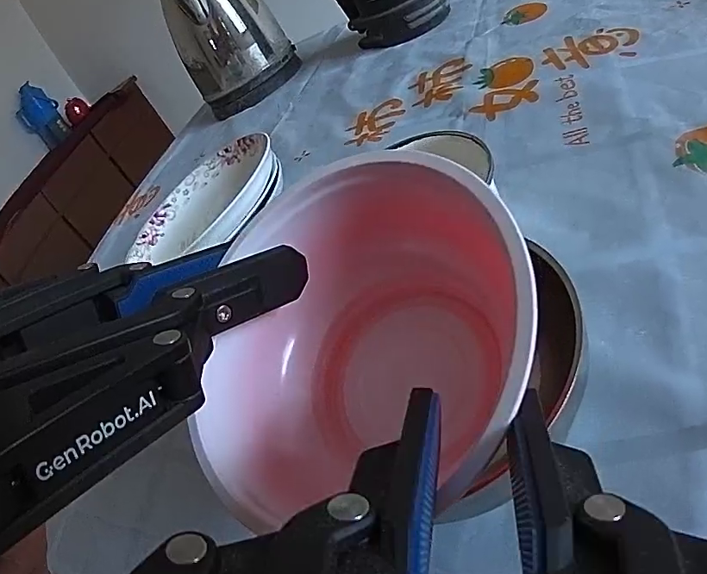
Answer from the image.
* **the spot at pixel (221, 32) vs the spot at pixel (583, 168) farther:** the spot at pixel (221, 32)
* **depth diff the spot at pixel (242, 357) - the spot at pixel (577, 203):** -4.3 in
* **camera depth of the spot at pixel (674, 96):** 12.0 in
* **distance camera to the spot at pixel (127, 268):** 6.7 in
